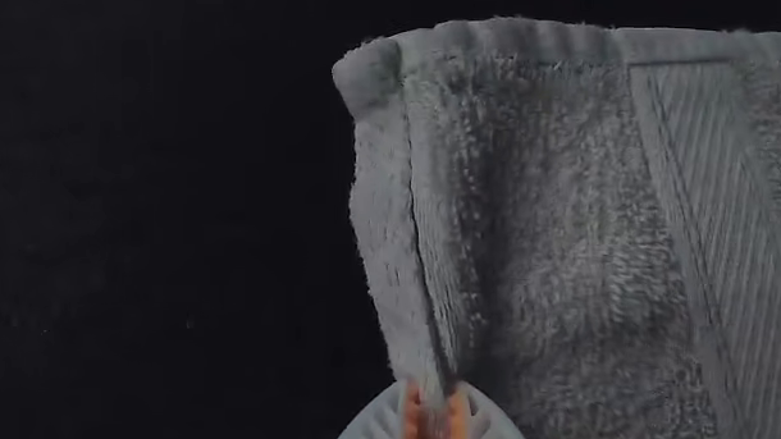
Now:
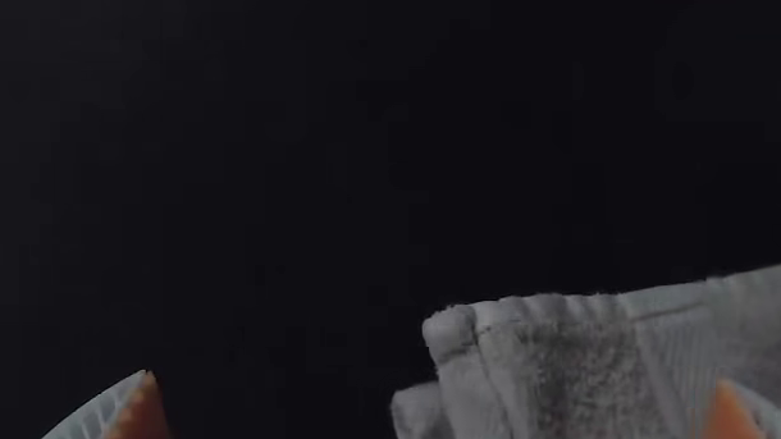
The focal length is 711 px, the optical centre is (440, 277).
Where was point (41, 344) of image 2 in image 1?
out of view
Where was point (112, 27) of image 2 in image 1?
out of view
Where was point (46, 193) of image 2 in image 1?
out of view
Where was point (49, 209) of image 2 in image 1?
out of view
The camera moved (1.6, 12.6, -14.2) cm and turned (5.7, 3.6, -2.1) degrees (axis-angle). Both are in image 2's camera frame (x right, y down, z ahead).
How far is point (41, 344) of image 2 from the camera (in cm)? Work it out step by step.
Same point in image 1: out of view, so can't triangulate
Estimated depth ≈ 19.1 cm
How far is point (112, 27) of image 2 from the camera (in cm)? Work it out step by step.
Same point in image 1: out of view, so can't triangulate
Estimated depth ≈ 24.7 cm
